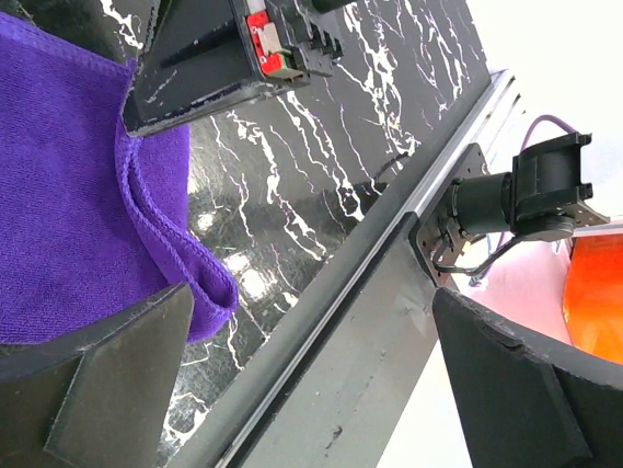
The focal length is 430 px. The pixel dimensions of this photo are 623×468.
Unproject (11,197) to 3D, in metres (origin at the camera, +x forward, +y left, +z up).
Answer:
(0.195, 0.137, 0.016)

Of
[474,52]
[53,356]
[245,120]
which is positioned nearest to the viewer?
[53,356]

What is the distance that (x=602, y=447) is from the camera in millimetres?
61

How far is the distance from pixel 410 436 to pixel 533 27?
574 millimetres

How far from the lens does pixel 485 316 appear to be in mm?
112

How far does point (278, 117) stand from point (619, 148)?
0.275 meters

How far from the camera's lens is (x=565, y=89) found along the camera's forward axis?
639mm

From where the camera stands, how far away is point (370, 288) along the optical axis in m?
0.374

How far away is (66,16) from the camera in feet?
0.735

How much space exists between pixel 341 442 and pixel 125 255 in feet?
0.719

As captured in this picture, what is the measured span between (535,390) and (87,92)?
237mm

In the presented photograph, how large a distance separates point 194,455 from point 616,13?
0.690 metres

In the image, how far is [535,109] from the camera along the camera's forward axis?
67.9 cm

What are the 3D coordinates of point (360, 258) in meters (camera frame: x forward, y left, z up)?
(0.379, -0.044, -0.022)

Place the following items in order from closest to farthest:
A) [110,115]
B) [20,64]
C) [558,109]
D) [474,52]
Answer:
[20,64]
[110,115]
[474,52]
[558,109]

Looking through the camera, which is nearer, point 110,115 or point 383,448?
point 110,115

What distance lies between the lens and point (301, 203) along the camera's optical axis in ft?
1.075

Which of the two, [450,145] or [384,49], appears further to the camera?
[450,145]

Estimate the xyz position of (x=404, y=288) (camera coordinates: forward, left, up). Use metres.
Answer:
(0.406, -0.089, -0.053)

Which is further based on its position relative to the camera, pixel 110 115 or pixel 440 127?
pixel 440 127

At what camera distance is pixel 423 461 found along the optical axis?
400mm

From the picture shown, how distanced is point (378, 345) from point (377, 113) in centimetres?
21.4

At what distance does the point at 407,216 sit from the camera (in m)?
0.429
